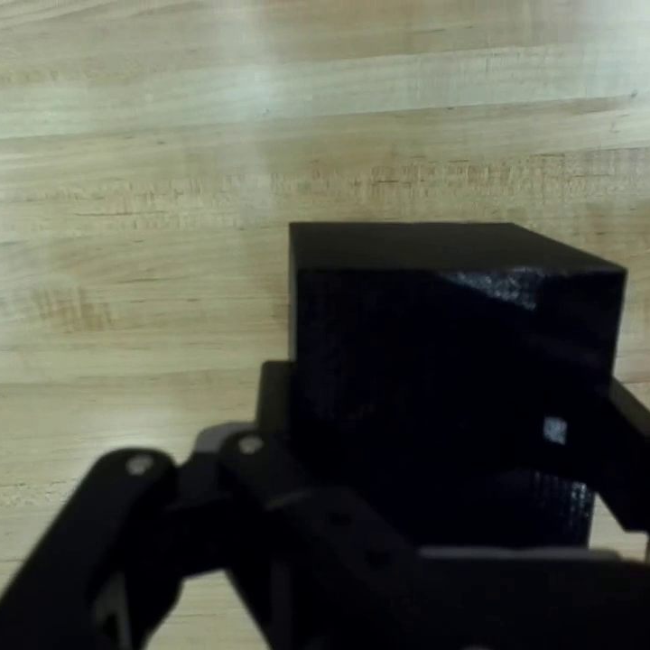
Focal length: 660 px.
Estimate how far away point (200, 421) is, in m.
0.380
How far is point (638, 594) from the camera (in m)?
0.087
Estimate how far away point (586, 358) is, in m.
0.137
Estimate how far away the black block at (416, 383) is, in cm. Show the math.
Actual span ≈ 6.2 cm
Edge pixels: (292, 382), (589, 385)
Span in the image = √((589 - 292)² + (385 - 382)²) = 297 px
Depth = focal length · actual span / span in the image = 660 · 6.2 / 297 = 13.8 cm
